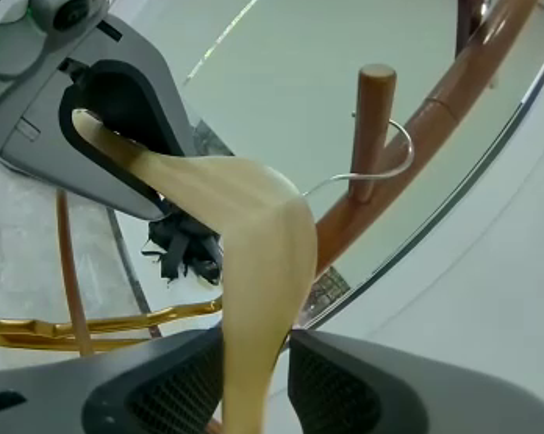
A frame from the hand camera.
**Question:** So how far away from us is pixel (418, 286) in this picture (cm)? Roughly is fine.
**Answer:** The depth is 59 cm.

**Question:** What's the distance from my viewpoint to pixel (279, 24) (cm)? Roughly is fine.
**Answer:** It's roughly 125 cm from the lens.

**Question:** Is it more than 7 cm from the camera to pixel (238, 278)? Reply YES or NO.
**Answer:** YES

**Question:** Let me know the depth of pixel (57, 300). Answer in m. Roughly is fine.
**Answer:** It's roughly 0.93 m from the lens.

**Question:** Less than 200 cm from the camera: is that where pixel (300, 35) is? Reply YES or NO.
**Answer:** YES

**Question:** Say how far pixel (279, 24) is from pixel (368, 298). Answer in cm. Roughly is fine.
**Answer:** The distance is about 159 cm.

